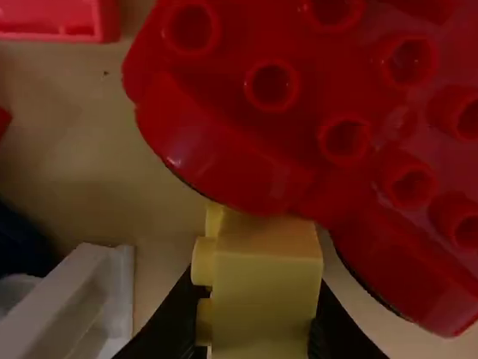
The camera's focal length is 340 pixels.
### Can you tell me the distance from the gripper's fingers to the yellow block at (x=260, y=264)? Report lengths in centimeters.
approximately 3.9 cm

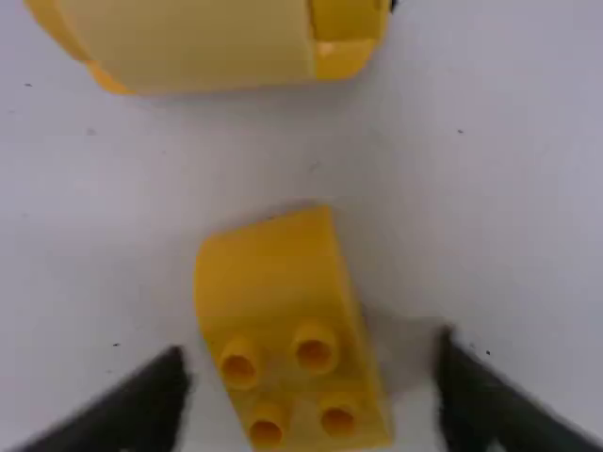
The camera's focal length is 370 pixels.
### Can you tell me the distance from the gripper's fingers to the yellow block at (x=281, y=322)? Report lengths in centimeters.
approximately 2.8 cm

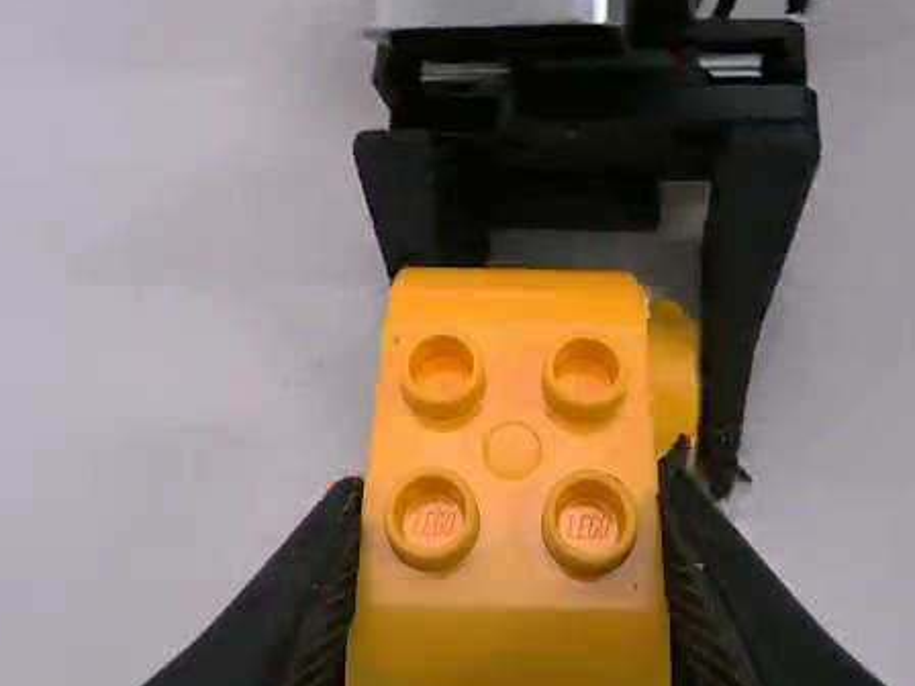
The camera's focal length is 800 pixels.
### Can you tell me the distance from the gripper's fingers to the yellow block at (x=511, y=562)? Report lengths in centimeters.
approximately 1.1 cm

